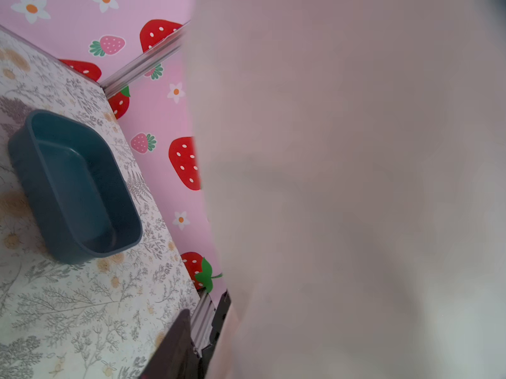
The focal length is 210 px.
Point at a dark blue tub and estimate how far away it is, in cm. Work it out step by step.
Pixel: (63, 161)
Edge pixels: (29, 201), (116, 165)
Size in the image = sqrt((116 - 29)^2 + (201 - 165)^2) = 94 px
Physical size ≈ 16.6 cm
Distance = focal length * physical size / size in the image = 210 * 16.6 / 94 = 37.1 cm
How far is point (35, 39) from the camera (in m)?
0.488
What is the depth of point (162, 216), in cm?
74.3
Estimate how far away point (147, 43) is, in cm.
64.7
